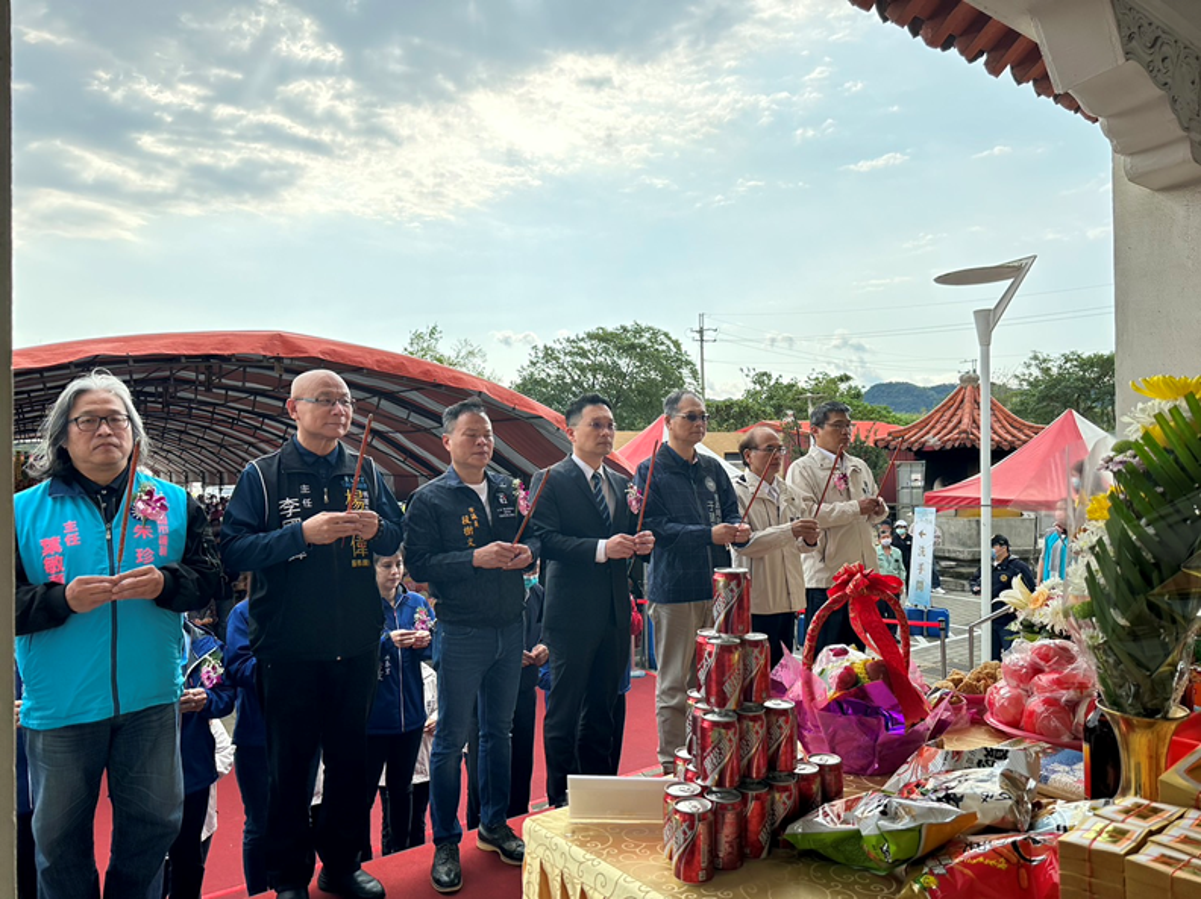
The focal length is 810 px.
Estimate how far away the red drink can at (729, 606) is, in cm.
135.3
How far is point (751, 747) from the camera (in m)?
1.266
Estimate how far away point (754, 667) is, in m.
1.313
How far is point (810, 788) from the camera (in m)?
1.307
